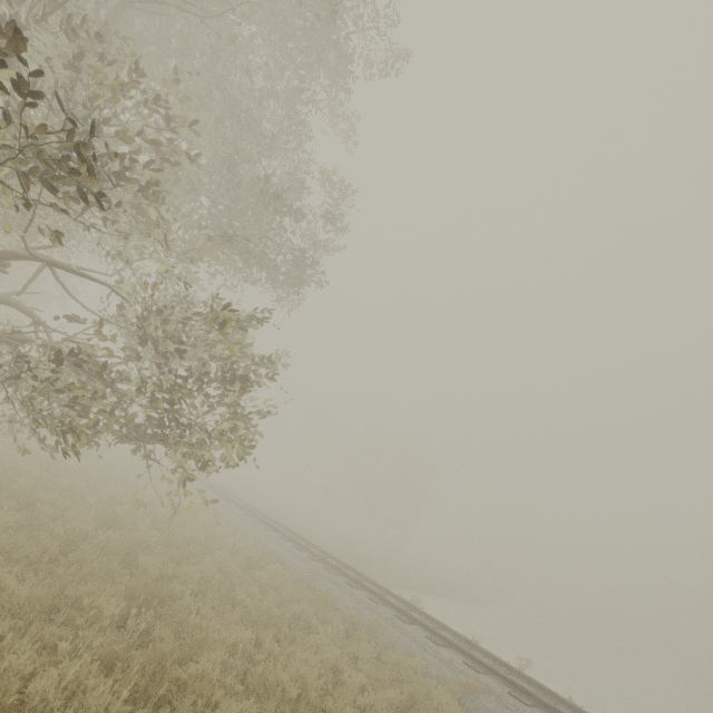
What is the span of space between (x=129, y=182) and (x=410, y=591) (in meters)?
25.5

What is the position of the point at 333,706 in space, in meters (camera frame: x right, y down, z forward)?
(-0.34, 5.16, 5.25)

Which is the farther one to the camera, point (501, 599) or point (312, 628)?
point (501, 599)

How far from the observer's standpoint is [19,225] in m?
8.88

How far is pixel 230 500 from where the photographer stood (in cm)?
2175

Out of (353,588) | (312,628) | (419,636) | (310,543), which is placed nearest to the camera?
(312,628)

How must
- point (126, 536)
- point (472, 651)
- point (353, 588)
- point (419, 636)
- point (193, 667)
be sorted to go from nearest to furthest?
point (193, 667) < point (126, 536) < point (419, 636) < point (472, 651) < point (353, 588)

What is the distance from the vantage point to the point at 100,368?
5.98m

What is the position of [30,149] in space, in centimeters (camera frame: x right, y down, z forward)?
(-296, -188, 324)

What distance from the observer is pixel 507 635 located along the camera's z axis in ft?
78.5

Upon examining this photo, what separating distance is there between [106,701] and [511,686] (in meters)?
9.46

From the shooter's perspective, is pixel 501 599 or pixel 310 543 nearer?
pixel 310 543

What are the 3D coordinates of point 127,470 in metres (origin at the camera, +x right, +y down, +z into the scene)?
(-11.31, 5.64, 17.61)

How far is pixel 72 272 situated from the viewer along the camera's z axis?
5867 mm

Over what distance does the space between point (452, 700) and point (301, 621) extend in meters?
3.71

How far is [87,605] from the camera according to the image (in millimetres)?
5320

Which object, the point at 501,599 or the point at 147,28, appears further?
the point at 501,599

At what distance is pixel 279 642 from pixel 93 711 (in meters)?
4.86
